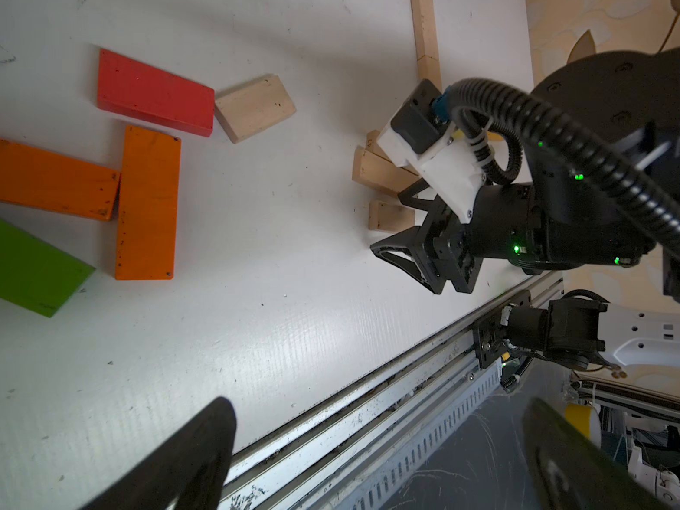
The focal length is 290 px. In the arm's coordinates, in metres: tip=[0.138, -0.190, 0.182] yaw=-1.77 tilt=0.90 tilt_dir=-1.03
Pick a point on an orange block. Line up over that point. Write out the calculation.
Orange block: pixel (148, 209)
Spot straight below the gripper: (226, 336)
Error right in the image ≈ -0.052 m
Error up in the image ≈ 0.082 m
Image right, in the arm's axes = (cos(yaw), sin(yaw)) = (cos(-1.77), sin(-1.77)) = (-0.198, -0.980)
Image up, in the arm's axes = (-sin(yaw), cos(yaw)) = (0.980, -0.198)
Move = error right * image right + error up * image up = -0.052 * (-0.198, -0.980) + 0.082 * (0.980, -0.198) = (0.091, 0.035) m
Target = tip + move = (0.138, -0.190) + (0.091, 0.035) = (0.229, -0.155) m
Length of the move = sqrt(0.091^2 + 0.035^2) = 0.097 m
Lined up before moving (within 0.02 m)? 0.097 >= 0.02, so no
